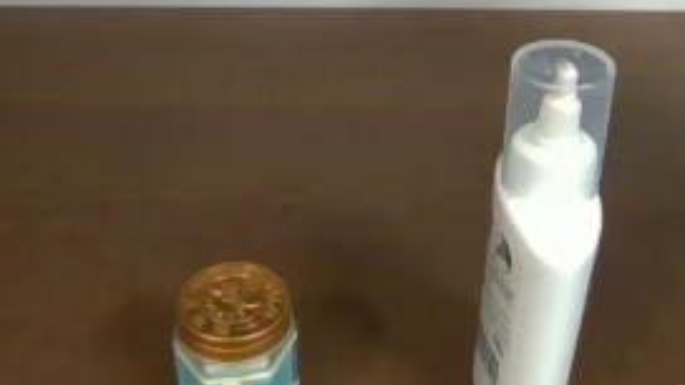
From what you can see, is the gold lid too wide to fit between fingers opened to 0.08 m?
Nope.
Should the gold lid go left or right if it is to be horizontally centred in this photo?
right
